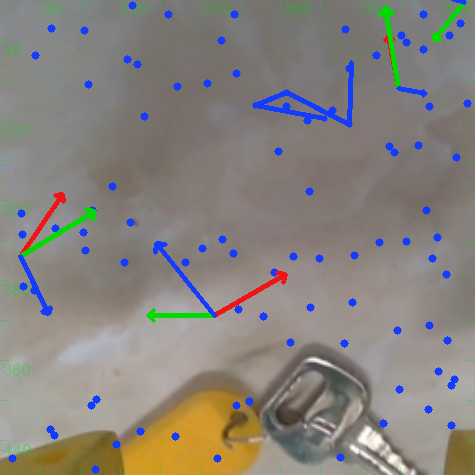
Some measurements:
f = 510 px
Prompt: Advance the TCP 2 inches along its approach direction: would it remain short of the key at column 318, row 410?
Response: no

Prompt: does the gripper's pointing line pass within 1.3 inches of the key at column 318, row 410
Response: yes

